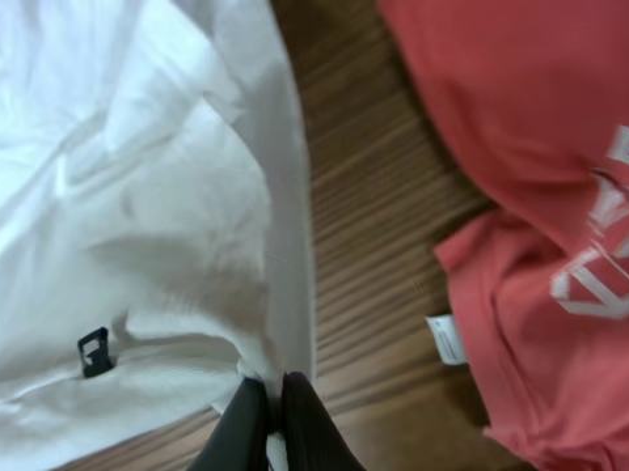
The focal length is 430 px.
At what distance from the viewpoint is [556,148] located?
0.196 meters

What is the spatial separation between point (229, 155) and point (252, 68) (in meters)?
0.045

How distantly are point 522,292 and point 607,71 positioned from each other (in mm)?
105

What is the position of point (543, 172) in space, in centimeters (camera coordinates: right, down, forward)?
(10.4, -2.9, 20.1)

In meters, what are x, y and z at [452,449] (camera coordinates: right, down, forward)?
(0.087, 0.135, 0.274)

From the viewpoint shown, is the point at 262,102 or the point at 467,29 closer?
the point at 467,29

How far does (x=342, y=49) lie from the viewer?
0.204 m

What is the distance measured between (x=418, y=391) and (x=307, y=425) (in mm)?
216

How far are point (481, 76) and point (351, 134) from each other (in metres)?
0.063

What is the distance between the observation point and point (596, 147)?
19.0 centimetres

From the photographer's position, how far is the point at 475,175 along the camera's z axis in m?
0.204

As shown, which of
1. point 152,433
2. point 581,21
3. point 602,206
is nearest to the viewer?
point 581,21

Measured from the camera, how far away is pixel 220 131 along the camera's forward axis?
8.60 inches

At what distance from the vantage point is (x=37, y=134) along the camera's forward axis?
230 millimetres

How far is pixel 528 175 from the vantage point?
20.2 cm

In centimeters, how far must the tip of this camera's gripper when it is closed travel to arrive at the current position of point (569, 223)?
15.5

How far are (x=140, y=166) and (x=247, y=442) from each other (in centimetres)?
20.2

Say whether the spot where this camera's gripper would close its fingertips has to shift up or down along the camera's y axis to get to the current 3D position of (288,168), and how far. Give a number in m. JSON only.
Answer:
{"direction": "up", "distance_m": 0.070}

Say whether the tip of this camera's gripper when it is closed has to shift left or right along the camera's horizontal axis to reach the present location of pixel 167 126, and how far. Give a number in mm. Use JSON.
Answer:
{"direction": "left", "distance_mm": 72}

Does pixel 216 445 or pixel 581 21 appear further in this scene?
pixel 581 21

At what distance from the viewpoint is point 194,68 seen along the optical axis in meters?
0.210

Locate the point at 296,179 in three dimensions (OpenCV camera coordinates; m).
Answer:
(-0.010, -0.030, 0.226)

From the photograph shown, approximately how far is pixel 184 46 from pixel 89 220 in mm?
116

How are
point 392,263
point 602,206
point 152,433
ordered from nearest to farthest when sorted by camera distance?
point 602,206
point 392,263
point 152,433

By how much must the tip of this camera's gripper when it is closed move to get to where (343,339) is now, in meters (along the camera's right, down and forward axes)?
(0.024, 0.028, 0.161)

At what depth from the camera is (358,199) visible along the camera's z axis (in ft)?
0.747

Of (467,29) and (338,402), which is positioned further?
(338,402)
